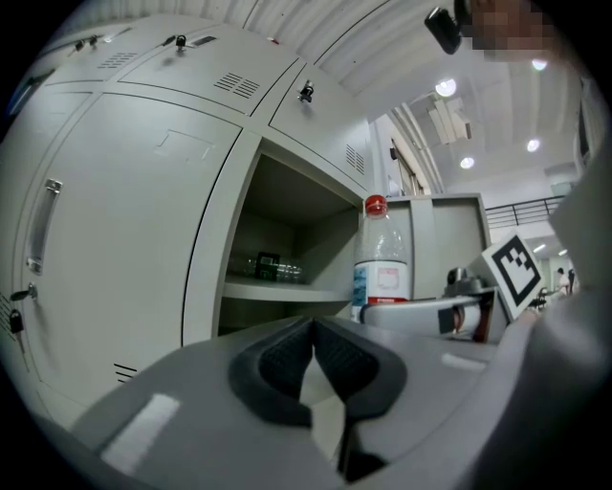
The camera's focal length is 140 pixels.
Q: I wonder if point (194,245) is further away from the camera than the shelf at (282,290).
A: No.
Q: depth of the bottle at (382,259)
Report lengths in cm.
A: 14.4 cm.
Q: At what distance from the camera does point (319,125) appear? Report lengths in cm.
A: 24.7 cm.
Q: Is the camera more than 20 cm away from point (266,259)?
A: Yes.
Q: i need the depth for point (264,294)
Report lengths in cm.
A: 21.1 cm.
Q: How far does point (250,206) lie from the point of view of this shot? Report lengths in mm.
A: 461 mm.
